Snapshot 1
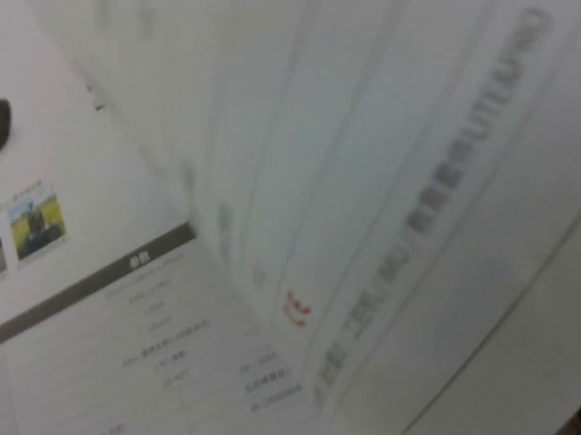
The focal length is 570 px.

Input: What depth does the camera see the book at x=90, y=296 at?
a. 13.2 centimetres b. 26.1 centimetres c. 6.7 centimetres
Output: b
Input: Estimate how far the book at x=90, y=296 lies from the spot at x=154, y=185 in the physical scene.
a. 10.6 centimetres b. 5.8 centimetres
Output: b
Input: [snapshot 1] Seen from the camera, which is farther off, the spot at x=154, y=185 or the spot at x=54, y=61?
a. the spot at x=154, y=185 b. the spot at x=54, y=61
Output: b
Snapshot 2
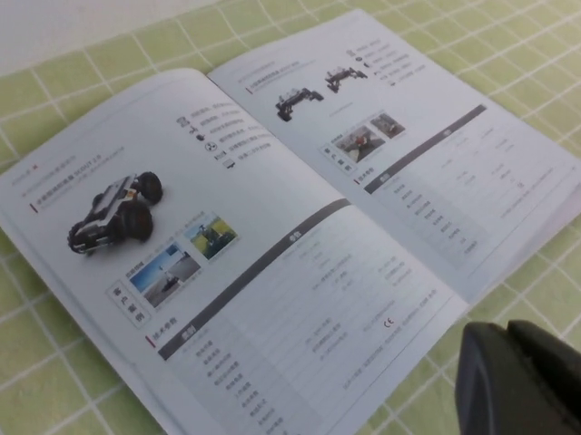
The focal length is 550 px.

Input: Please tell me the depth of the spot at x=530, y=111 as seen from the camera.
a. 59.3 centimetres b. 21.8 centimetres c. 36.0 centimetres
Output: a
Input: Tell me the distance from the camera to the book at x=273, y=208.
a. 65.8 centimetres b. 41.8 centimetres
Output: b
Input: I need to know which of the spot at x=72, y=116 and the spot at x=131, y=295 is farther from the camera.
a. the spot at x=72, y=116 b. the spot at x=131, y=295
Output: a
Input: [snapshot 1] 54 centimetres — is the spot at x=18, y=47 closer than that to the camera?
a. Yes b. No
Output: a
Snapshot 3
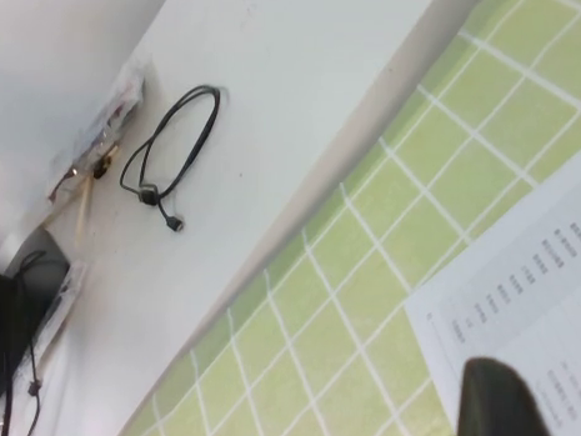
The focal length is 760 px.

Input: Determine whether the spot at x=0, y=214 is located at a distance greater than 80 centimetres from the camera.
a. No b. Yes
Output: b
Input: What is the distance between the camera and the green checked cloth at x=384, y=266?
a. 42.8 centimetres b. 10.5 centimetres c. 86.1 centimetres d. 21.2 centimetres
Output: a
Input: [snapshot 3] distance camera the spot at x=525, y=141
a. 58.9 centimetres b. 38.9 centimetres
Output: b
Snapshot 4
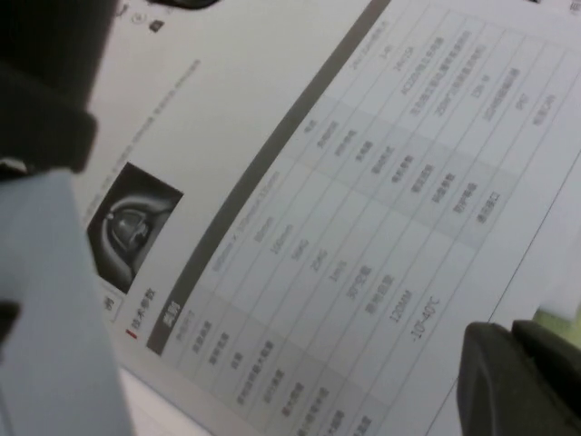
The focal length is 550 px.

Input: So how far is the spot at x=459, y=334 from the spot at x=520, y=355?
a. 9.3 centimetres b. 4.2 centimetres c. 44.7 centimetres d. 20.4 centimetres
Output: a
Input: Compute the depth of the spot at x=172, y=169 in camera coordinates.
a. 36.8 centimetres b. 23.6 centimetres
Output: b
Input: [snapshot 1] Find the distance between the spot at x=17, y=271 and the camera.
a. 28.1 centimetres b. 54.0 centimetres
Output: a
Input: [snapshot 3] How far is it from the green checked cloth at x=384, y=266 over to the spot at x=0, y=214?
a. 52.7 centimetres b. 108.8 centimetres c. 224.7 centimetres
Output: b
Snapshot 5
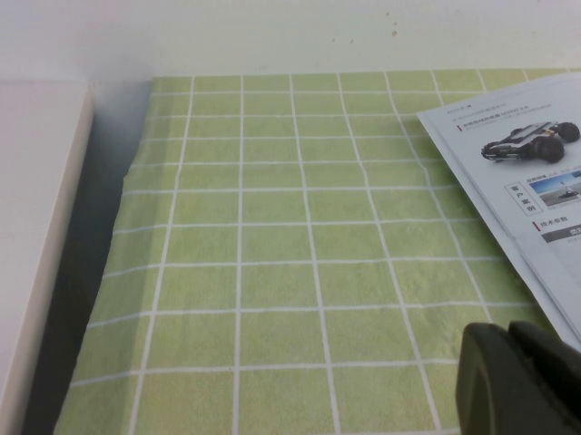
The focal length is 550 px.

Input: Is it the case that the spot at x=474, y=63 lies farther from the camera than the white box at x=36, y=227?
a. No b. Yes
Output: b
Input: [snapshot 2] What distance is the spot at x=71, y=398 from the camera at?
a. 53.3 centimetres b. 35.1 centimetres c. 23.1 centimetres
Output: b
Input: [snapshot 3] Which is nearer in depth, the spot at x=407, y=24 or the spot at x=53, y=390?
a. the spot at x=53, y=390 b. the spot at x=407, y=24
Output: b
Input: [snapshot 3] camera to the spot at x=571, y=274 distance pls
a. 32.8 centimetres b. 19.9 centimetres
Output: a
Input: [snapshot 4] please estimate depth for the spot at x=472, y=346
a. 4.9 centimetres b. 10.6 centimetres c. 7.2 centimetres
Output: b
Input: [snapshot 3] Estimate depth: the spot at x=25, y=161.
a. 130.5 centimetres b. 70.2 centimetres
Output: a
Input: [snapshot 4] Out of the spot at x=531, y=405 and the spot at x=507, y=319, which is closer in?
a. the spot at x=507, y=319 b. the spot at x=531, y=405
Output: b
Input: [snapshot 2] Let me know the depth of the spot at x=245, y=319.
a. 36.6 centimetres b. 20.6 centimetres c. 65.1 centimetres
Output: a
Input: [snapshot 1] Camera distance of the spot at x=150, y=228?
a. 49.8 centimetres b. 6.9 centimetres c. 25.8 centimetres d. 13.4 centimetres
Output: c
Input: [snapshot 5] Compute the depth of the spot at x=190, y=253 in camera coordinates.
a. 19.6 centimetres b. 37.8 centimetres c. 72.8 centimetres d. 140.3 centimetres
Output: b
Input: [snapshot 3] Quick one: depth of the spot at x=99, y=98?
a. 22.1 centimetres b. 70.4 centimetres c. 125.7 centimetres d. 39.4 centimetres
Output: c
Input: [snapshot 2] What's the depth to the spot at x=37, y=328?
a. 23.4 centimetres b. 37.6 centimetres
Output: b
